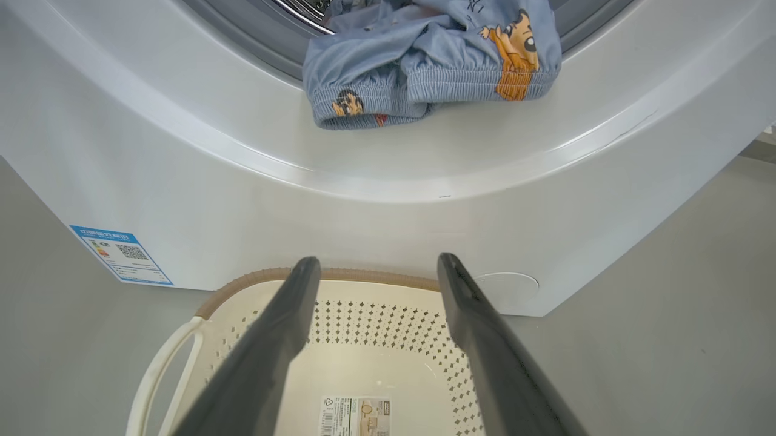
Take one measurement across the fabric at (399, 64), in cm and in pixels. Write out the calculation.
Actual size ≈ 13.9 cm
Endpoints: (304, 64), (560, 64)
Apparent size = 560 − 304 = 256 px
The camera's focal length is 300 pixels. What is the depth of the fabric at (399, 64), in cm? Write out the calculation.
Depth = focal length × actual size / apparent size = 300 × 13.9 / 256 = 16.3 cm
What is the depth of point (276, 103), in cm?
20.2
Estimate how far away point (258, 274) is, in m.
0.272
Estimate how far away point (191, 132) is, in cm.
20.4
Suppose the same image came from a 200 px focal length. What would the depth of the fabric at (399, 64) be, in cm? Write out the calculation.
Depth = focal length × actual size / apparent size = 200 × 13.9 / 256 = 10.9 cm
